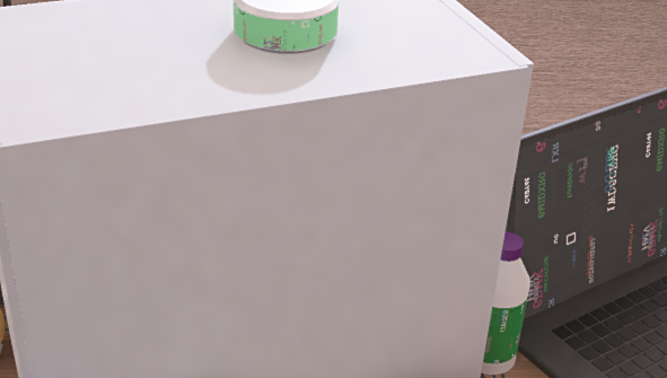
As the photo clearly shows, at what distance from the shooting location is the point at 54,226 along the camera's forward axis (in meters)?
0.708

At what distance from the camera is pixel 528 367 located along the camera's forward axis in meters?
1.027

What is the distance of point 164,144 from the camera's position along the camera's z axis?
2.320 feet

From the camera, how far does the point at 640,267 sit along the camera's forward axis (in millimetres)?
1149

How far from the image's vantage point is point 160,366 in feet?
2.674

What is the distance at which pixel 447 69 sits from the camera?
0.786m

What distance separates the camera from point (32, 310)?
2.423ft

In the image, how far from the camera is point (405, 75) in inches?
30.50

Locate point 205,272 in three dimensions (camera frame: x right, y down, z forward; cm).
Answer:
(-9.9, 6.5, 78.2)

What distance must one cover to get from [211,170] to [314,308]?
176 millimetres

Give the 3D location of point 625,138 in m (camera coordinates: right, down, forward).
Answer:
(0.309, -0.054, 1.062)

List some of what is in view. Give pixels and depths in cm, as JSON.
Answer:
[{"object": "can", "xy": [286, 14], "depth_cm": 77.8}, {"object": "laptop", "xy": [656, 280], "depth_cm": 113.9}]
